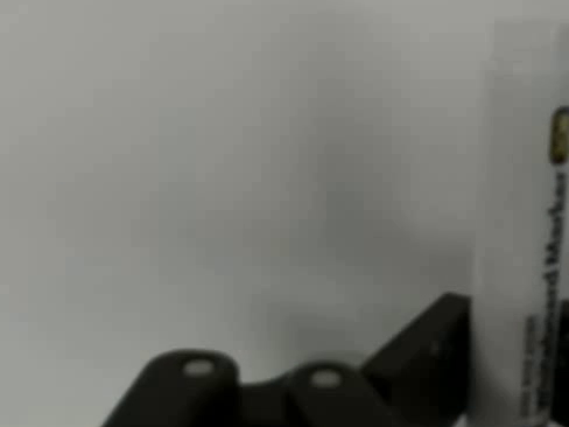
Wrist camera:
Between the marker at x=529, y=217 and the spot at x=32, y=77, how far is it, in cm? About 11.8 centimetres apart.
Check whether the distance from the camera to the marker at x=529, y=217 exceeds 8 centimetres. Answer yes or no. Yes.
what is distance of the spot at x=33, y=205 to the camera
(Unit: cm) Depth: 20.4 centimetres.
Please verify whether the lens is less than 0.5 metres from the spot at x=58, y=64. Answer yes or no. Yes.
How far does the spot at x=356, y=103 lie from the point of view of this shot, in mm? Roughly 182 millimetres from the viewpoint.
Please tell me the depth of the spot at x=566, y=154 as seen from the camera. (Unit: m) Roughly 0.131 metres.
